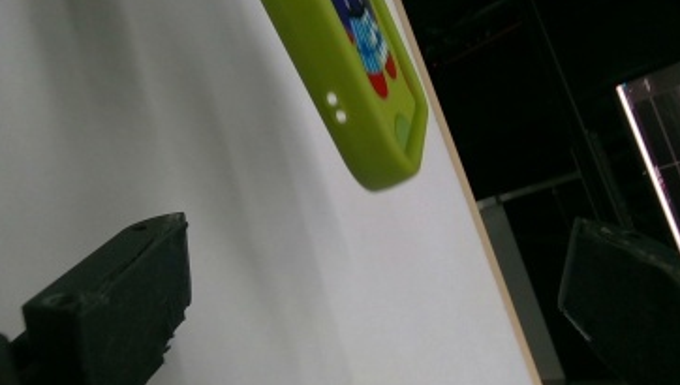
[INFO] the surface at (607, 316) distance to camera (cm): 8.0
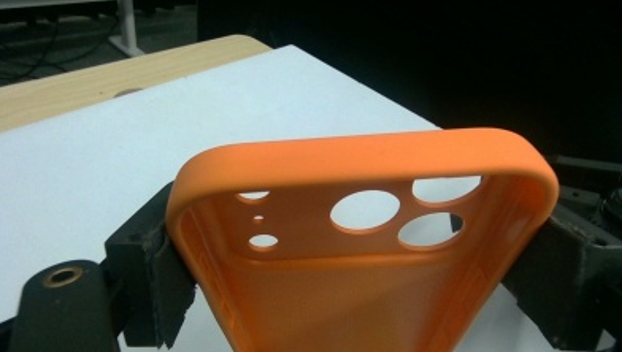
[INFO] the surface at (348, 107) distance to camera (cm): 42.6
